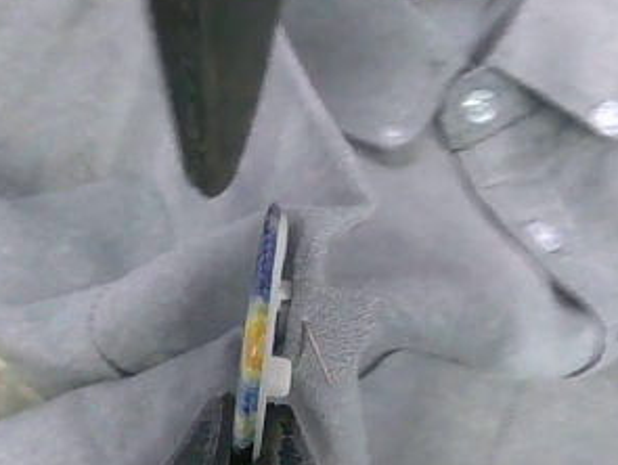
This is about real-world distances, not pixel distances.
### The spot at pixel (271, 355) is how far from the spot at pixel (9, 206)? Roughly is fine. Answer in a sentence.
A string stretched from the spot at pixel (9, 206) to the spot at pixel (271, 355) would measure 6 inches.

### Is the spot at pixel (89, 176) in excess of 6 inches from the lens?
Yes

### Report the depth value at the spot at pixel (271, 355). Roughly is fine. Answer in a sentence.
Along the camera's viewing axis, the spot at pixel (271, 355) is 5 inches out.

